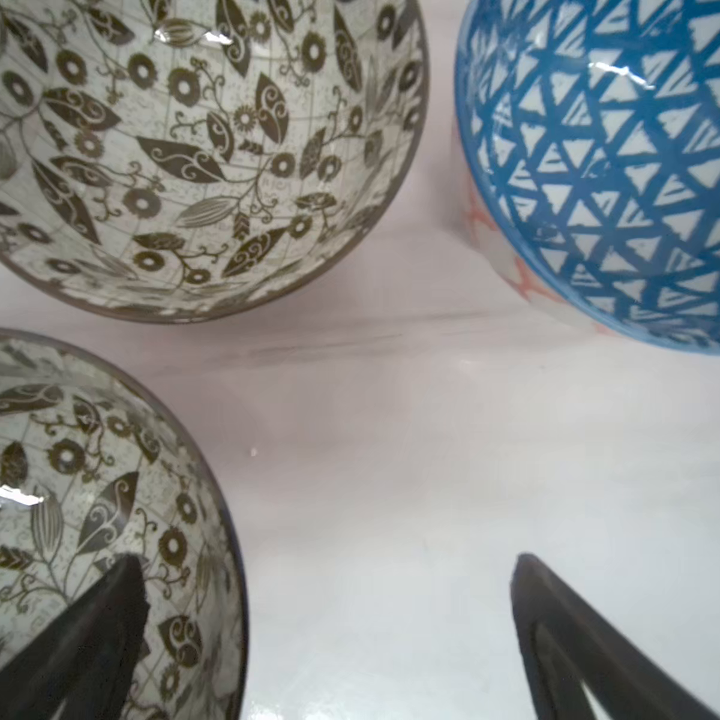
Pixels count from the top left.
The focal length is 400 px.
In which direction and by how much should the end effector translate sideways to align with the diamond-print bowl seen at (685, 138), in millimetres? Answer: Seen from the wrist camera, the diamond-print bowl seen at (685, 138) is offset from the fingertips by 123 mm to the right.
How far do the arm's fingertips sit from the brown-flowered bowl seen at (173, 151), in millimetres? Answer: From the end effector fingertips to the brown-flowered bowl seen at (173, 151) it is 135 mm.
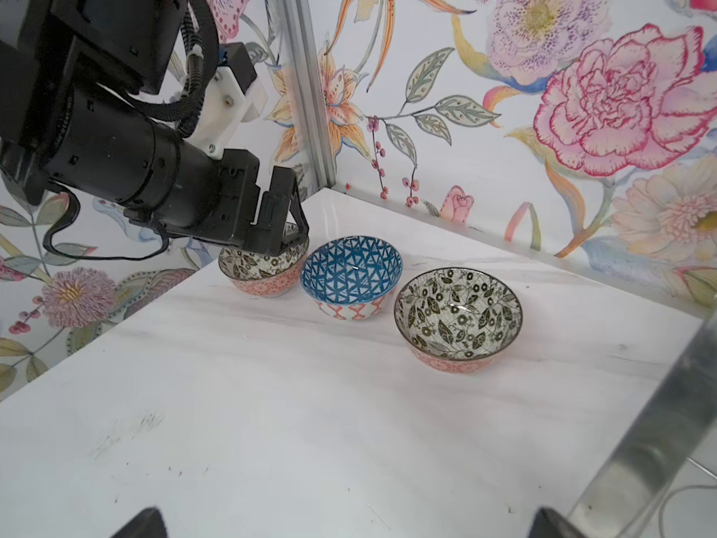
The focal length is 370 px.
In which direction and by how much should the end effector translate sideways to align with the bowl seen at (352, 273), in millimetres? Answer: Seen from the wrist camera, the bowl seen at (352, 273) is offset from the fingertips by 16 mm to the right.
